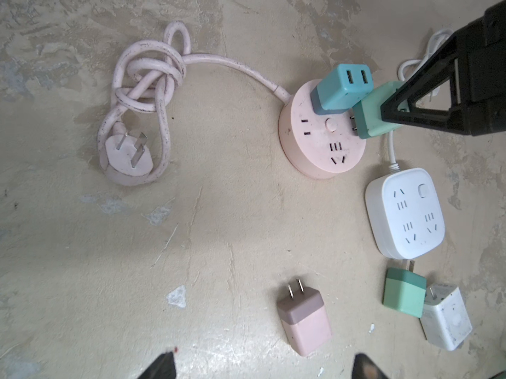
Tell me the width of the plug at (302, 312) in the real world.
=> Roughly 4.3 centimeters
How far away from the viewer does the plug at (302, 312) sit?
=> Roughly 22.2 centimeters
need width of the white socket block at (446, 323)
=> Roughly 5.7 centimeters
